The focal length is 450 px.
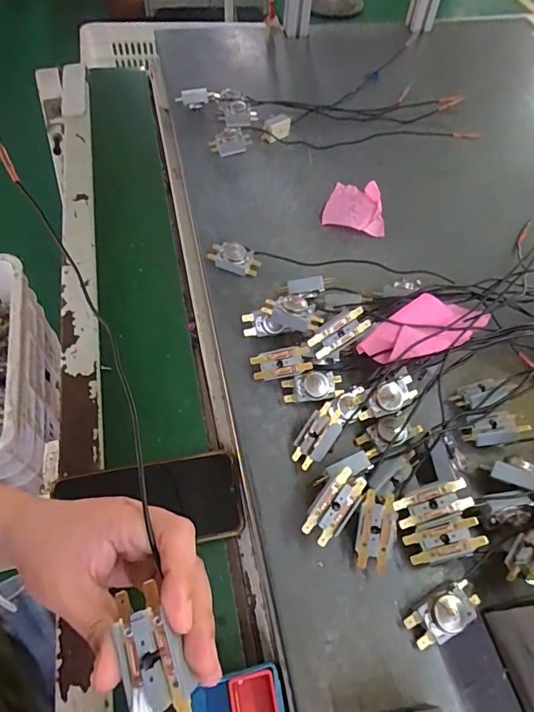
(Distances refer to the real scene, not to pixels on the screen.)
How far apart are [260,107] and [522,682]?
2.373 feet

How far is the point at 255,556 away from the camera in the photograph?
390 millimetres

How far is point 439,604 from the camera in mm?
330

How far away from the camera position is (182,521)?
230 millimetres

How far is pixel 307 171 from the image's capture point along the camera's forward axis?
62.9 centimetres

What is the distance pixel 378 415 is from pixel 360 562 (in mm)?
123

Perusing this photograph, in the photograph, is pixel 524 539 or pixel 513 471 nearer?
pixel 524 539

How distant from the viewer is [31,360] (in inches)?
26.69

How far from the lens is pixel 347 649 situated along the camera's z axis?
1.095 ft

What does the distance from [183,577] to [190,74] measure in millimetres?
1115

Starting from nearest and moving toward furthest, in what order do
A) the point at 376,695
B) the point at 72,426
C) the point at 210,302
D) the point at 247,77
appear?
the point at 376,695 < the point at 72,426 < the point at 210,302 < the point at 247,77

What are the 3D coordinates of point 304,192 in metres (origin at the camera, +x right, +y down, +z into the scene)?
(0.051, -0.221, 0.603)

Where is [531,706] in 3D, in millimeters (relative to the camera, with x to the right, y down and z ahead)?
(173, 229, 298)

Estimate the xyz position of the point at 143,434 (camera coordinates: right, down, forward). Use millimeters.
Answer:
(-123, 78, 447)

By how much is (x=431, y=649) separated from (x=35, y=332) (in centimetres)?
67.4

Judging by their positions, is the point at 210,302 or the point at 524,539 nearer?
the point at 524,539

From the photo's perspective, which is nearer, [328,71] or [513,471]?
[513,471]

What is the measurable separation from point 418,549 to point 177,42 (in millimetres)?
1051

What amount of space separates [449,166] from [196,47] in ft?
2.06

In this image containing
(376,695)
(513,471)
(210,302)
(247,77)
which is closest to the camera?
(376,695)

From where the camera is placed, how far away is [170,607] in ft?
0.66

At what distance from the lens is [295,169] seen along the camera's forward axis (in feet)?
2.06

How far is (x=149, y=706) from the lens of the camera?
19.4cm
